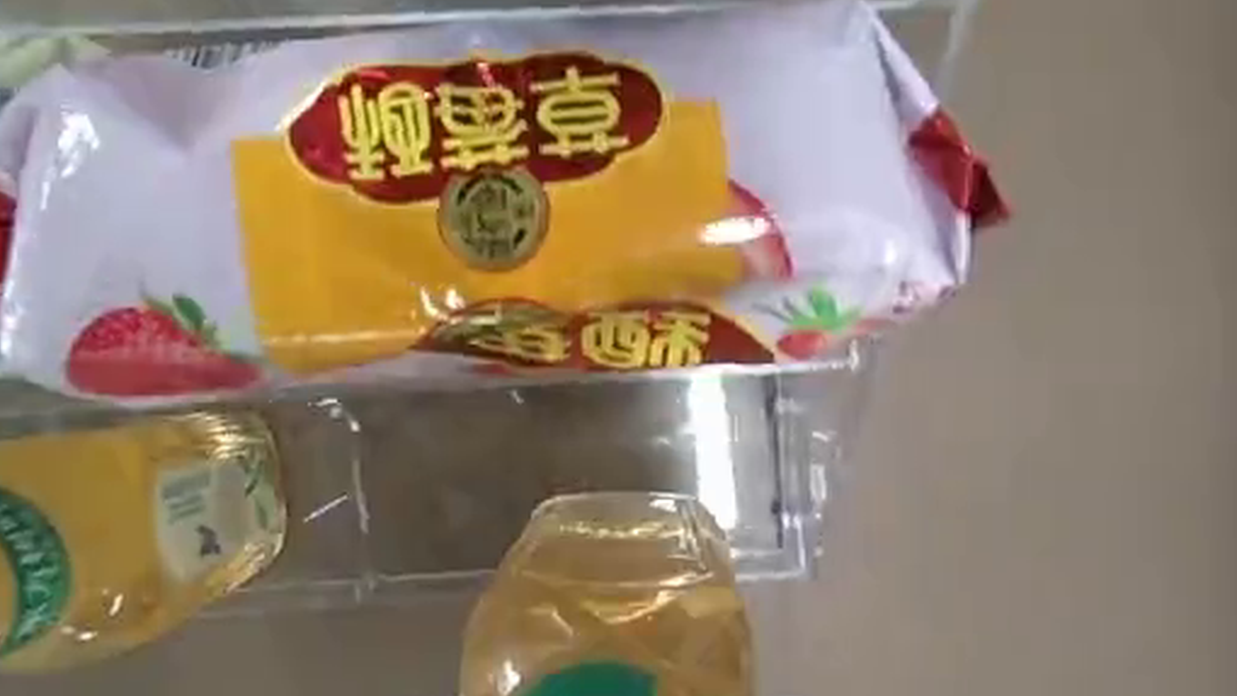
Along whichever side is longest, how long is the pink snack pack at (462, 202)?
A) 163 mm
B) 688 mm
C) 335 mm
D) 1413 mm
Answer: A)
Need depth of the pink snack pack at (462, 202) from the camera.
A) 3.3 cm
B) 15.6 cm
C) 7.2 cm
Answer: B)
